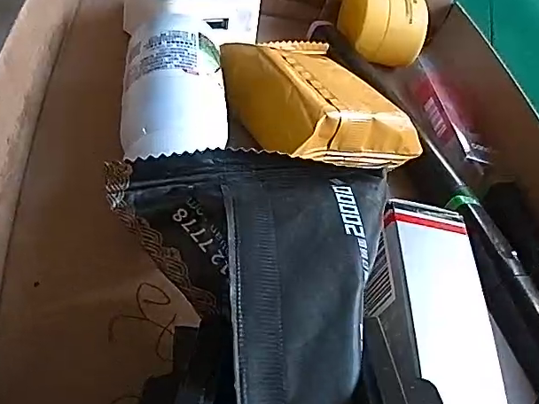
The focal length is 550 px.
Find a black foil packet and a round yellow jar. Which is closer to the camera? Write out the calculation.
Black foil packet: at (287, 336), depth ~ 10.0 cm
Round yellow jar: at (385, 21), depth ~ 23.8 cm
Compare the depths: 10.0 < 23.8
Answer: black foil packet
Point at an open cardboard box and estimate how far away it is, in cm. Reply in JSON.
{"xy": [3, 176], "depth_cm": 14.8}
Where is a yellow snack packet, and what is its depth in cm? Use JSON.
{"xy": [314, 97], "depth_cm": 17.2}
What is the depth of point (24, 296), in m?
0.140
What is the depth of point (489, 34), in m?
0.356
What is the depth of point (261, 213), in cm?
11.5
